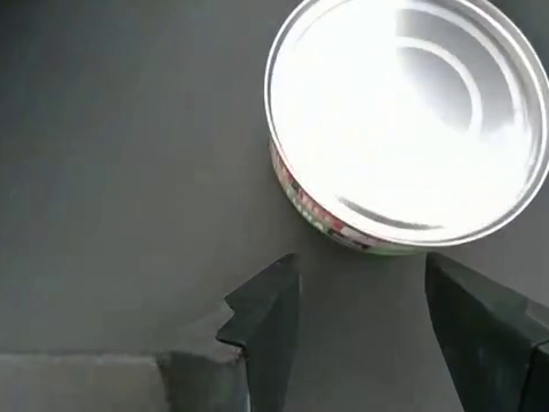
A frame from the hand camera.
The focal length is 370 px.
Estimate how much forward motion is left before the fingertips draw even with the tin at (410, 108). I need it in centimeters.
1.1cm or so.

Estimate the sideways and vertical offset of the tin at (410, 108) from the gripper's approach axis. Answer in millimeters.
Move 14mm right and 46mm up.

